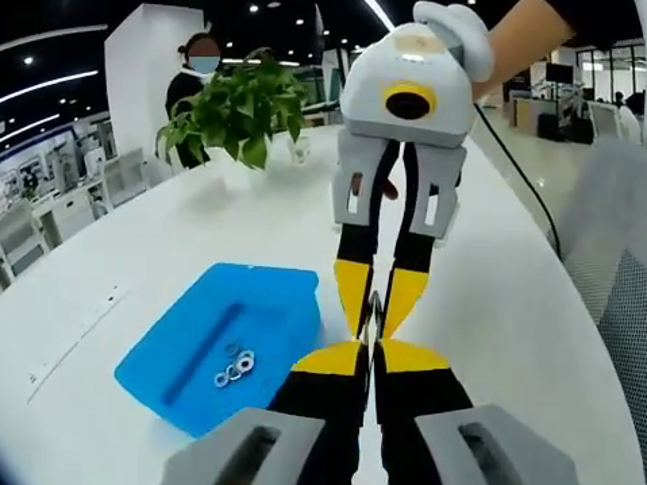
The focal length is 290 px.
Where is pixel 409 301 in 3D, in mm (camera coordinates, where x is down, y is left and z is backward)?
(35, -48, -155)

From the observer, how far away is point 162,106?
2527 mm

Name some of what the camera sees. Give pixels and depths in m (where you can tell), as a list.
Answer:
- tweezers [373,315]
- container [185,355]: 0.230 m
- person [196,77]: 1.258 m

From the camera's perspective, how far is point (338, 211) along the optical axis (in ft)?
0.567

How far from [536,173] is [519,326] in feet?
11.678

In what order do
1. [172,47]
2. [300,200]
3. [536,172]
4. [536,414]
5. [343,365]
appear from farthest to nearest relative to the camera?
[536,172], [172,47], [300,200], [536,414], [343,365]

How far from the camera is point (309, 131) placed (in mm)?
1628

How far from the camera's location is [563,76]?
2989mm

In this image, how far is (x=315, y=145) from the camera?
113.0 centimetres

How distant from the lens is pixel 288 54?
4.292m

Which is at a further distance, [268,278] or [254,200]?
[254,200]

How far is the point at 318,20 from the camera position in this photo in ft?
4.950

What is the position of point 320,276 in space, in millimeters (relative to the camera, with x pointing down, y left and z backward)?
(39, 4, -330)

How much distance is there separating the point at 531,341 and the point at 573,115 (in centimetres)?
593.7

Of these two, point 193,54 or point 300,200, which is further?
point 193,54

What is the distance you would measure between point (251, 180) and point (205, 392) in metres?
0.654

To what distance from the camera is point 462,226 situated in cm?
36.6

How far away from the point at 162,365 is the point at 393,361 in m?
0.212
